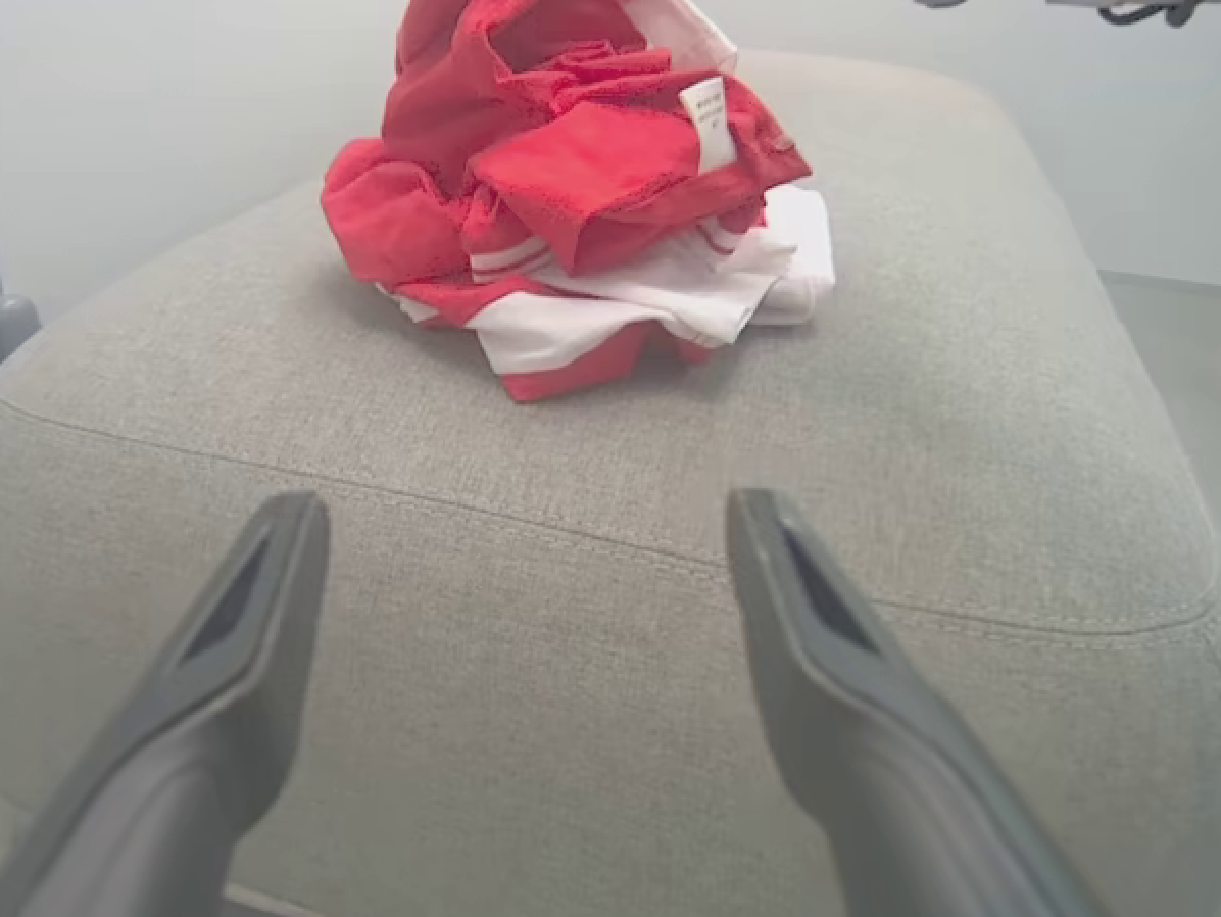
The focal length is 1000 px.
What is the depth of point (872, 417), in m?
0.388
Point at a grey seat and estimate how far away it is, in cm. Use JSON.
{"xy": [535, 846], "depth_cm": 38.5}
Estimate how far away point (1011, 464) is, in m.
0.368
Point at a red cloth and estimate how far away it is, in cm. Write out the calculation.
Pixel: (535, 146)
Endpoints: (331, 226), (656, 49)
Size in the image = sqrt((656 - 331)^2 + (226 - 49)^2) = 370 px
Physical size: about 15.4 cm
Depth = focal length * physical size / size in the image = 1000 * 15.4 / 370 = 41.6 cm
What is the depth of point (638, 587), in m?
0.349
